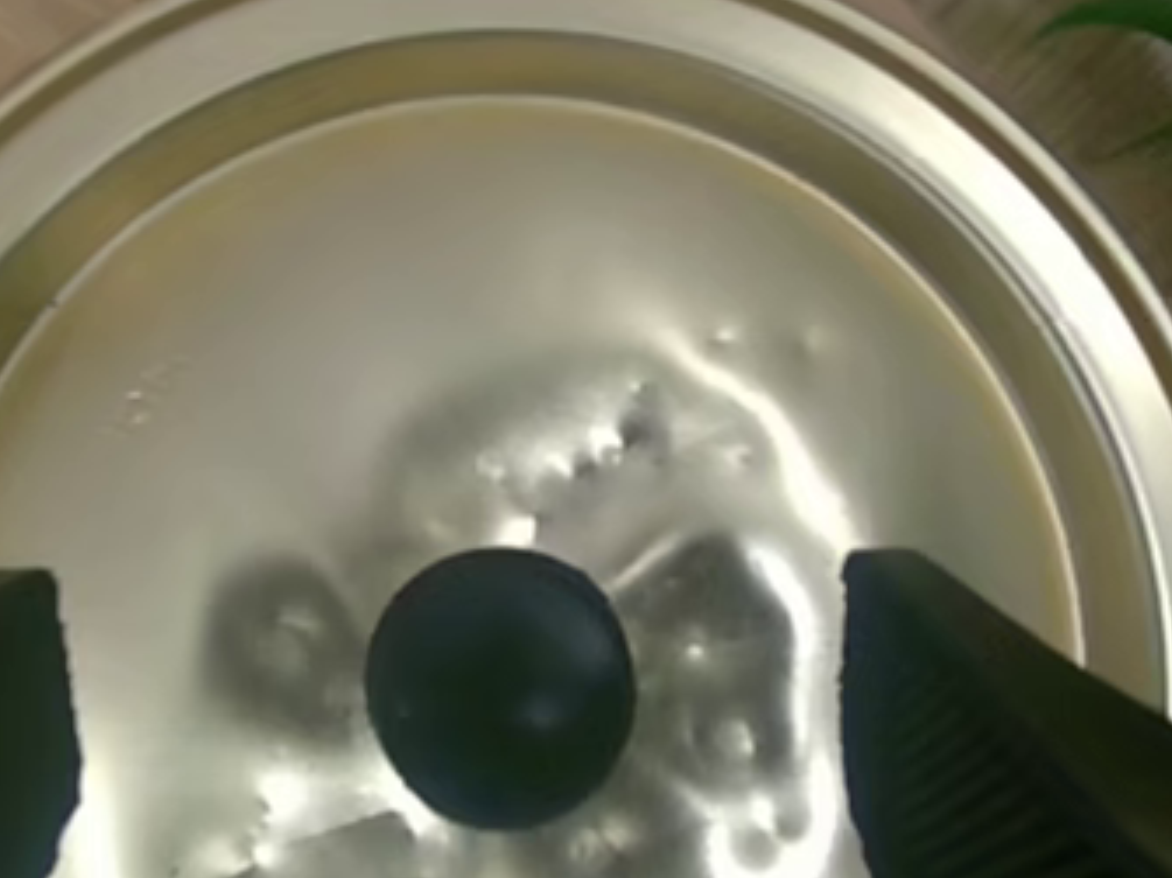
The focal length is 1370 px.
camera-to-black knob distance (mm) = 119
camera depth of the lid (mm) = 152
breadth of the black knob (mm) = 24
